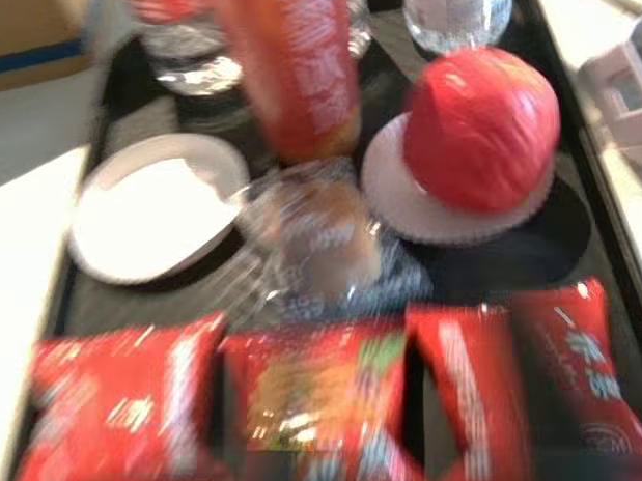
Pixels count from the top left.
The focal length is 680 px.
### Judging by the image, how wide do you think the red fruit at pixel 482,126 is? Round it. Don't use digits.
Seven centimetres.

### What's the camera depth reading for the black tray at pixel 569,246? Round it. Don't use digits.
Thirty-four centimetres.

